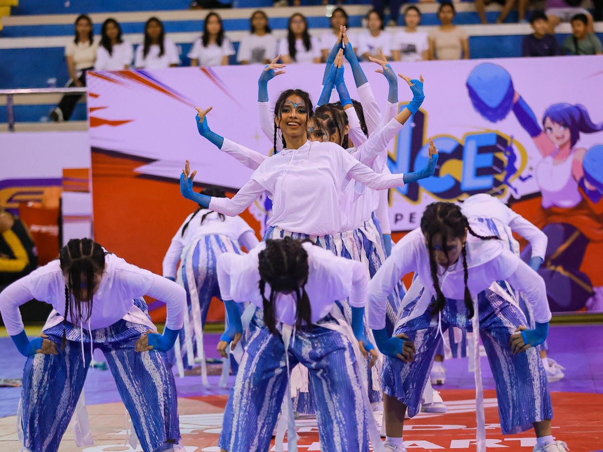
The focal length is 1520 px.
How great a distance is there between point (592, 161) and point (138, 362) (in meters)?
8.26

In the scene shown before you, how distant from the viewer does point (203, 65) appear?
16089 mm

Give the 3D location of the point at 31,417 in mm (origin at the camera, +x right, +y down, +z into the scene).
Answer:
(-1124, 800, 6363)

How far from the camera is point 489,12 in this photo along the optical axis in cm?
1792

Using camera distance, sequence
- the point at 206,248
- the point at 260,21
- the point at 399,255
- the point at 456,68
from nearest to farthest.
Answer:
1. the point at 399,255
2. the point at 206,248
3. the point at 456,68
4. the point at 260,21

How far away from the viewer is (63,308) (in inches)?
260

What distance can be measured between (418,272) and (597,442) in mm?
1473

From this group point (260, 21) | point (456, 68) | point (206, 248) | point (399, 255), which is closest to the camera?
point (399, 255)

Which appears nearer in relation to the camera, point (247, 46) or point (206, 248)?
point (206, 248)

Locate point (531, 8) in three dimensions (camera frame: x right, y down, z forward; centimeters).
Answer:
(265, -251, 1755)

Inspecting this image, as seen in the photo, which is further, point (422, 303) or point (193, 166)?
point (193, 166)

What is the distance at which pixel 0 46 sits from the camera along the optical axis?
17707 millimetres

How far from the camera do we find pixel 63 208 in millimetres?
14961

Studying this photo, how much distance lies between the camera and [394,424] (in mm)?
6660

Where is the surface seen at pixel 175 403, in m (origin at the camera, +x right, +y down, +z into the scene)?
(-0.55, 0.77, 6.63)

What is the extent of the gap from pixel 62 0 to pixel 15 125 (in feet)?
15.3

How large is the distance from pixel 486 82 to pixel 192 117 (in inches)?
107

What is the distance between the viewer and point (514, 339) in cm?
630

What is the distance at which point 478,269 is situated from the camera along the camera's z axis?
624cm

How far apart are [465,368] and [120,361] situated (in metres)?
5.24

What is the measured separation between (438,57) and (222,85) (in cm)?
277

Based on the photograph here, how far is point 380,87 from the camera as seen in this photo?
1391 cm

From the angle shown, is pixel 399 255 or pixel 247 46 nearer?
pixel 399 255
